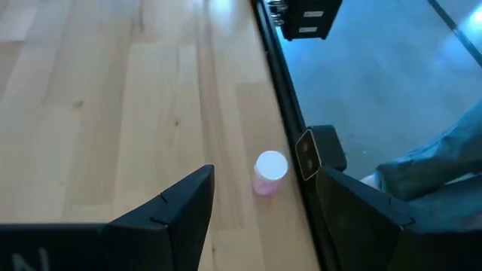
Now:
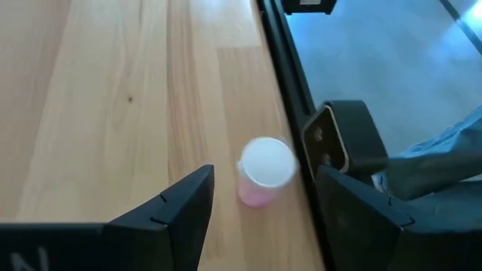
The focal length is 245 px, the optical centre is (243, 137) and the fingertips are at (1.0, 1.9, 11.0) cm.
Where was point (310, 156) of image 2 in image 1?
[300, 160]
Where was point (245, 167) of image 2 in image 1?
[259, 169]
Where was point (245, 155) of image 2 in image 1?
[257, 162]
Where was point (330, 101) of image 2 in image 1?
[312, 126]
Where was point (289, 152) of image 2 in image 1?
[285, 159]
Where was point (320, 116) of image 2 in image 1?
[304, 136]
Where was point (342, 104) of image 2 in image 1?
[318, 128]
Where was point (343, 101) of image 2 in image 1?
[320, 125]
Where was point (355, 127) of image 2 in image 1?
[326, 143]
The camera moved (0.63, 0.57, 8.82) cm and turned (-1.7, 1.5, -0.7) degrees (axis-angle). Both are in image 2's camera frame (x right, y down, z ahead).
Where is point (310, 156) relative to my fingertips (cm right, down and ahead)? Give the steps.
Match in image 1: (300, 160)
Lens distortion: small
With the camera's turn undone = (300, 160) rotated by (1.7, -1.5, 0.7) degrees = (293, 153)
Shift in x = 293 − 310 = -17 px
Pixels from centre = 293 − 243 = 50 px
Depth = (focal length × move right − pixels from centre × move ahead) ÷ shift = (245 × 0.63 − 50 × 8.82) ÷ (-17) = (154.35 − 441) ÷ (-17) = -286.65 ÷ (-17) = 16.9 cm
Right of the camera = (x − centre x) × depth ÷ focal length = (310 − 243) × 16.9 ÷ 245 = 4.6 cm
Down from the camera = (y − centre y) × depth ÷ focal length = (156 − 137) × 16.9 ÷ 245 = 1.3 cm
From the fingertips = (right, down, depth) − fingertips = (4.6, 1.3, 16.9) − (1.0, 1.9, 11.0) = (3.6, -0.6, 5.9) cm
Would closing now pinch that exact spot? no
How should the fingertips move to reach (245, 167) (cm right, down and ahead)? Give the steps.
Match in image 1: (259, 169)
Lens distortion: small
With the camera's turn undone = (259, 169) rotated by (1.7, -1.5, 0.7) degrees = (252, 162)
Shift in x = 252 − 245 = 7 px, too small to triangulate
Estimated depth ≈ 12.2 cm
Right of the camera = (x − centre x) × depth ÷ focal length = (245 − 243) × 12.2 ÷ 245 = 0.1 cm
Down from the camera = (y − centre y) × depth ÷ focal length = (167 − 137) × 12.2 ÷ 245 = 1.5 cm
From the fingertips = (right, down, depth) − fingertips = (0.1, 1.5, 12.2) − (1.0, 1.9, 11.0) = (-0.9, -0.4, 1.2) cm
Would closing now pinch that exact spot? maybe
